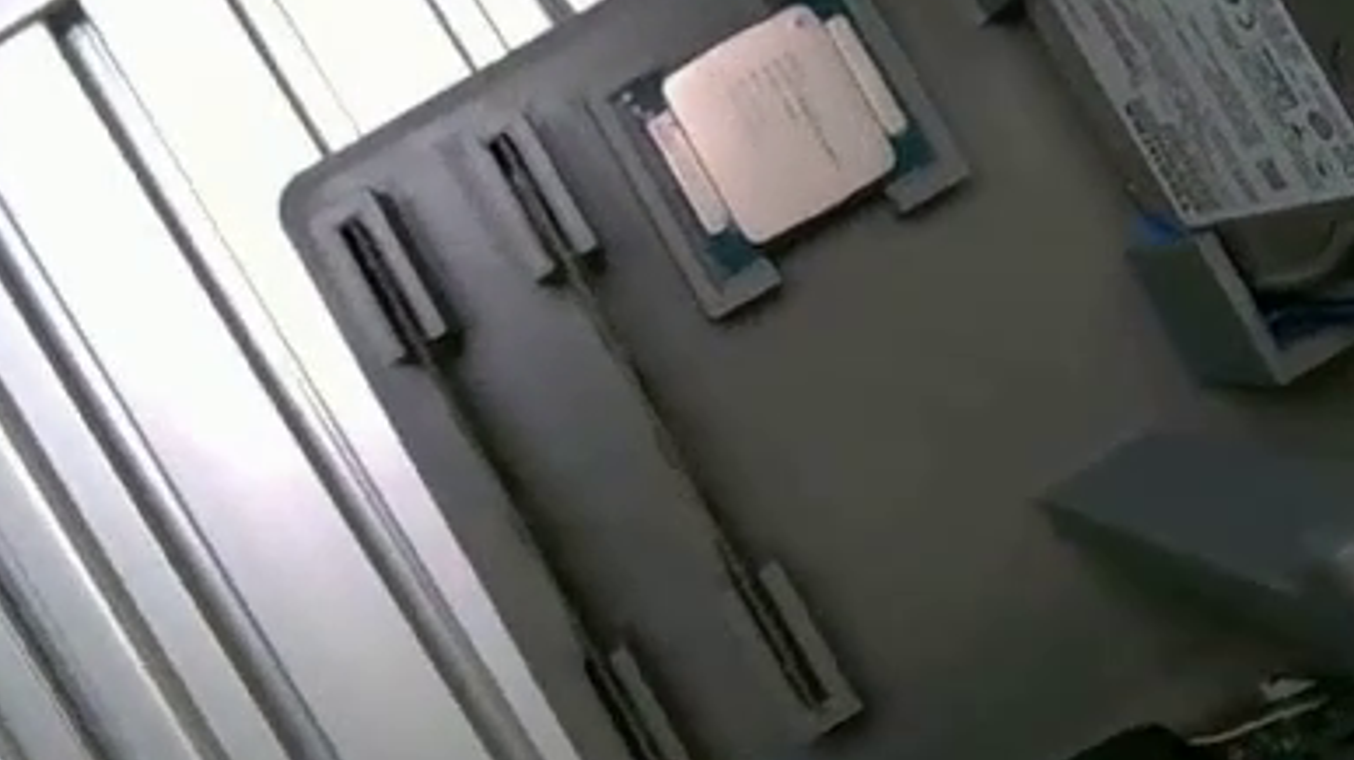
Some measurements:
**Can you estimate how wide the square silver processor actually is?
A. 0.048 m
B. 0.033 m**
A. 0.048 m

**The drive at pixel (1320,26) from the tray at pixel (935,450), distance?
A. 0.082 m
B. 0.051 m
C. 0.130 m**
C. 0.130 m

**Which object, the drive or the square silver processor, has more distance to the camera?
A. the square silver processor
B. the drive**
A. the square silver processor

